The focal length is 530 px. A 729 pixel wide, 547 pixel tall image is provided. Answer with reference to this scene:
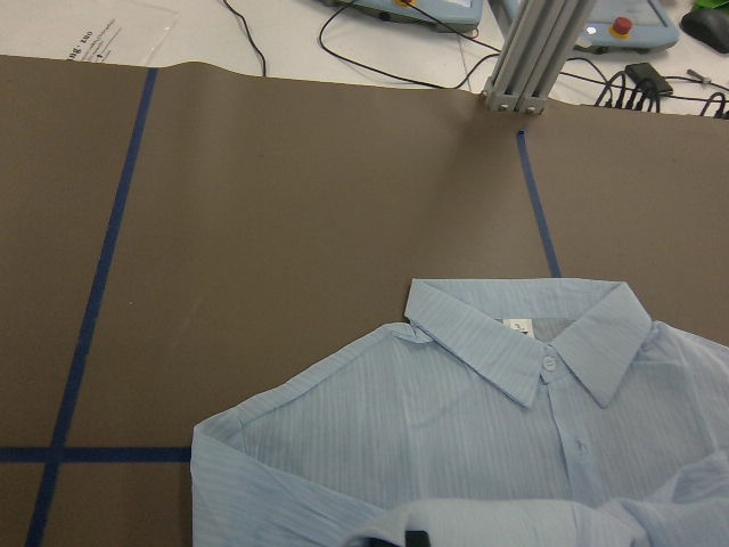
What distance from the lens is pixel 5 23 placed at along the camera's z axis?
28.10 inches

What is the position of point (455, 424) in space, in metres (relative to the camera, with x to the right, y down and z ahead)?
(0.068, 0.112, 0.403)

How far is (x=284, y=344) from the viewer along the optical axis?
16.56 inches

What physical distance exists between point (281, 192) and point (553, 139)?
31.2cm

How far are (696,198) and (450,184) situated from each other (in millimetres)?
278

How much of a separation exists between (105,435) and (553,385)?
0.339 m

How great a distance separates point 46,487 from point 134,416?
0.067m

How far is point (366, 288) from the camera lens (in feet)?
1.504

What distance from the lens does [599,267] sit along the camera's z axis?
20.00 inches

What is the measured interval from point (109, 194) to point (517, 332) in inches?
14.95

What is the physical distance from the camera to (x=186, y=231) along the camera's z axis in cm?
46.4

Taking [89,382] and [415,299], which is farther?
[415,299]

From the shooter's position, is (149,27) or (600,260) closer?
(600,260)

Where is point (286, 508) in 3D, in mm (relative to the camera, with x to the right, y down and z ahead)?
(-53, 155, 354)

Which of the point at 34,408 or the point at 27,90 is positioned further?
the point at 27,90

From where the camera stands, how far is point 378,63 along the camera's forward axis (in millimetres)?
790

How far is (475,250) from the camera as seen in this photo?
0.498m

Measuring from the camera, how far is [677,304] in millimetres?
497

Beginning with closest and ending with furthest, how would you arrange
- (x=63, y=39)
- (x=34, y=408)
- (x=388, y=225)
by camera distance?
(x=34, y=408) → (x=388, y=225) → (x=63, y=39)

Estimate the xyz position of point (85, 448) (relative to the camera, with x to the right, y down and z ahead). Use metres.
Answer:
(-0.190, 0.117, 0.360)

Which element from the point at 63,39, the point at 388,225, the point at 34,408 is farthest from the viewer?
the point at 63,39

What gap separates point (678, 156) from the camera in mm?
610

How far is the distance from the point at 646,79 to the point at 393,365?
711 millimetres
